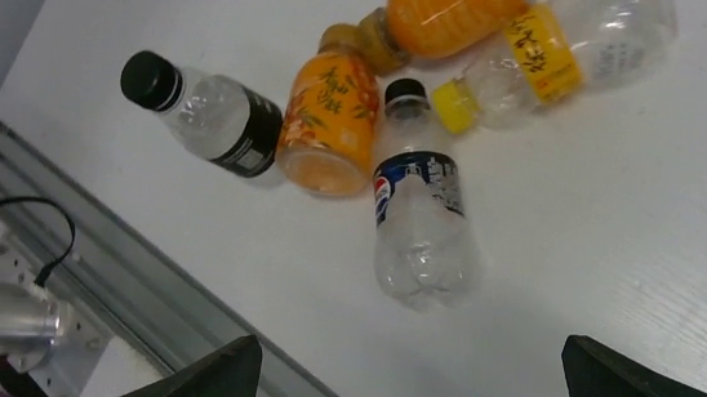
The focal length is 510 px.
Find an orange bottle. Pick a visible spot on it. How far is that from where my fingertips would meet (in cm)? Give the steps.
Where the fingertips would meet: pixel (409, 348), depth ≈ 14.9 cm
Orange bottle: pixel (325, 143), depth ≈ 31.6 cm
Ahead = object depth - fingertip depth = 31.6 - 14.9 = 16.7 cm
Right of the fingertips ≈ -5.5 cm
Down from the fingertips ≈ -10.1 cm
Total distance = √(ahead² + right² + down²) = √(16.7² + (-5.5)² + (-10.1)²) = 20.3 cm
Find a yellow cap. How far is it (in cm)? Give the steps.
Pixel: (457, 110)
Opposite edges: (442, 85), (468, 128)
Size in the image = √((468 - 442)² + (128 - 85)²) = 50 px
True size ≈ 3.3 cm
Distance = focal length × true size / size in the image = 510 × 3.3 / 50 = 33.7 cm
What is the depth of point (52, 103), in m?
0.535
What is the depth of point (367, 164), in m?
0.338
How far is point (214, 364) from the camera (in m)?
0.121
